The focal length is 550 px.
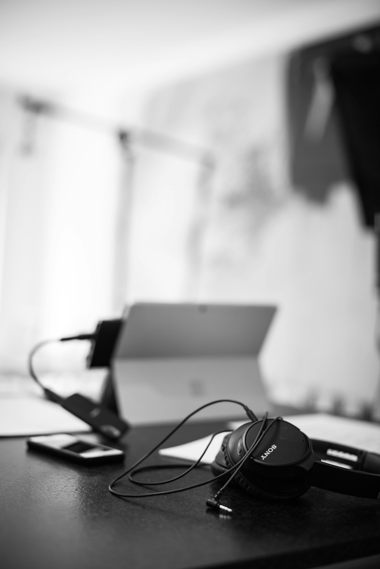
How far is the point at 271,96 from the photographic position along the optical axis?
3.78 m

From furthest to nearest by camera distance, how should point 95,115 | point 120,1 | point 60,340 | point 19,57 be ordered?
point 95,115, point 19,57, point 120,1, point 60,340

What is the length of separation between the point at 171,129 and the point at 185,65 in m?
0.52

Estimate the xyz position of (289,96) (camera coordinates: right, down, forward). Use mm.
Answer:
(665, -1252, 3652)

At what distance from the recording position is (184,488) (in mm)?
729

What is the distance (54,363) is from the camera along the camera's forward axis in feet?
13.4

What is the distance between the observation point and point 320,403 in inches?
133

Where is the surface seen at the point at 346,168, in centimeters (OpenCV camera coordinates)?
(94, -70, 330)

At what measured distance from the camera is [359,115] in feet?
8.68

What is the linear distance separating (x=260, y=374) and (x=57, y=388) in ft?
8.96

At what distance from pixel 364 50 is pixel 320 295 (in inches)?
59.2

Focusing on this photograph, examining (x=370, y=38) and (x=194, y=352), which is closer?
(x=194, y=352)

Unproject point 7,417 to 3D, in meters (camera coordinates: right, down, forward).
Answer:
(-0.41, 0.30, 1.22)

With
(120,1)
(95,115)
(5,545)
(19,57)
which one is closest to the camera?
(5,545)

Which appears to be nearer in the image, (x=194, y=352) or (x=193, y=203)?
(x=194, y=352)

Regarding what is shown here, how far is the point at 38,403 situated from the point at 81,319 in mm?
2743

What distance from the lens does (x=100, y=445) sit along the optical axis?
0.94m

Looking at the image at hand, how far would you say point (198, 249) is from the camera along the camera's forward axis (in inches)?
166

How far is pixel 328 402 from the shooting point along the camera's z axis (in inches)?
132

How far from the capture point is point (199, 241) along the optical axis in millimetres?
4238

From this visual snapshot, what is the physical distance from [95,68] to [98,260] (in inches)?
60.5

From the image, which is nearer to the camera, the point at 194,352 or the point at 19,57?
the point at 194,352

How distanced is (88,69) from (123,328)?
12.2 ft
